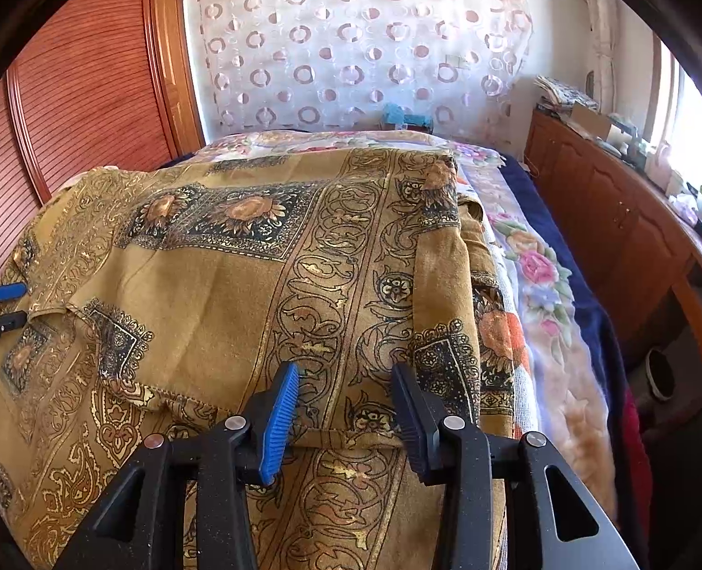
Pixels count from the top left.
(1) Identify the one closer to the camera: the spot at (150,416) or the spot at (291,120). Return JSON.
Solution: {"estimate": "spot at (150,416)"}
(2) Along the viewing direction, how far away is the spot at (356,95), in meters? Return JSON.
Solution: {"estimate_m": 1.6}
(3) From where this photo was taken, how far away is the spot at (202,100), in meters? Return JSON.
Solution: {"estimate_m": 1.6}
(4) Work out how far the spot at (355,127) is from the camera's viewpoint. In meters, please. Return JSON.
Solution: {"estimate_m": 1.8}
